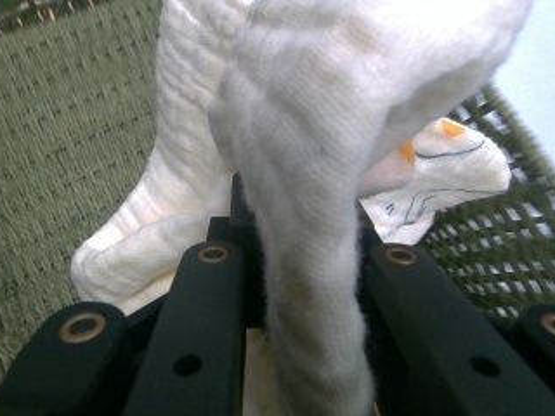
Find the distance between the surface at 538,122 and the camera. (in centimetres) 31.4 centimetres
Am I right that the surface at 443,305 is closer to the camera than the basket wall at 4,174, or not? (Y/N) Y
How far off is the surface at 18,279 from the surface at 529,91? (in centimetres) 40.8 centimetres
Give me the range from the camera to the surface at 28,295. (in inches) 8.7 inches
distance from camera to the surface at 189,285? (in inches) 2.7 inches
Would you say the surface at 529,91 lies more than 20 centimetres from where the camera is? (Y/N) Y
